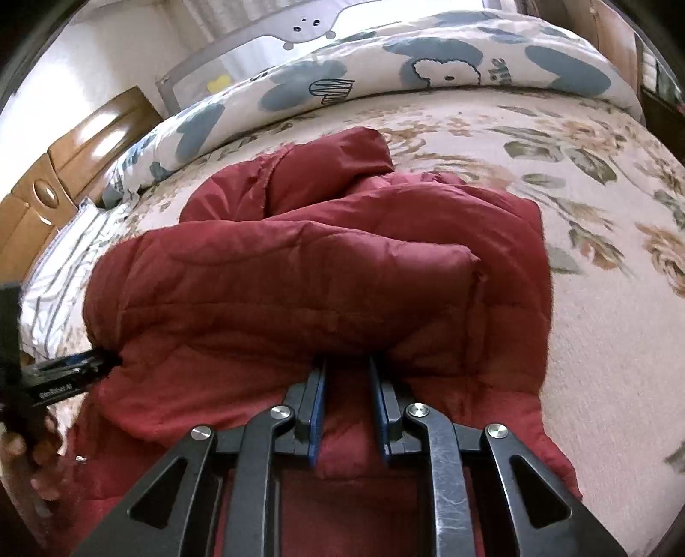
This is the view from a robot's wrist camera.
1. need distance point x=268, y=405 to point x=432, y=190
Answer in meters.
~0.127 m
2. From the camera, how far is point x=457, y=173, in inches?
~9.5 in
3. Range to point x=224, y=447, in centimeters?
~6.3 cm
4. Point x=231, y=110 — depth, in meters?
~0.519 m
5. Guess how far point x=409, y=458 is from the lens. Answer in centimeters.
~6.4 cm
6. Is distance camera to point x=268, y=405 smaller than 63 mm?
no
